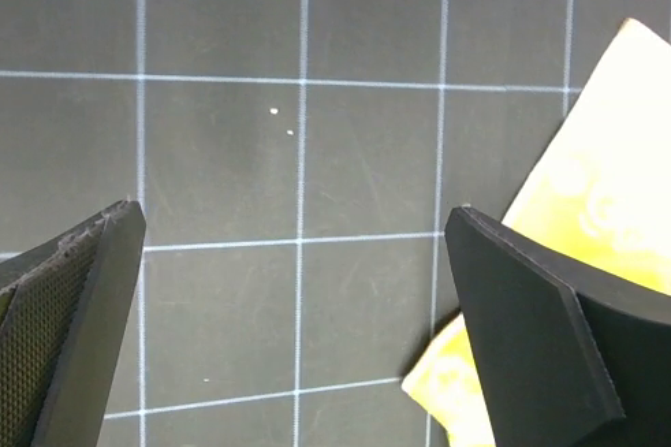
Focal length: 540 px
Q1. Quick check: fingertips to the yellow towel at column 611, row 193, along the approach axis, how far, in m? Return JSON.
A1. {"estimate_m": 0.165}

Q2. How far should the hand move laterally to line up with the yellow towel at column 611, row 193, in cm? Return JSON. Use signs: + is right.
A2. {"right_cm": 24.9}

